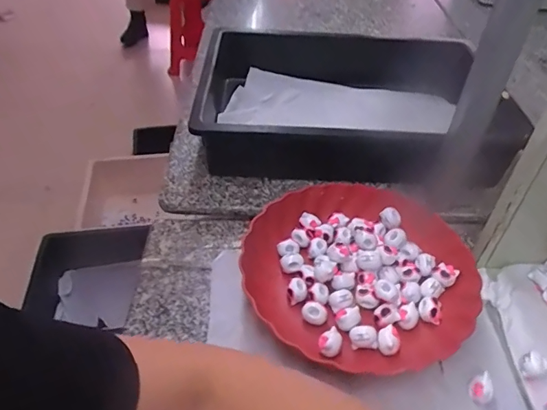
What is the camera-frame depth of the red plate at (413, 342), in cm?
49.2
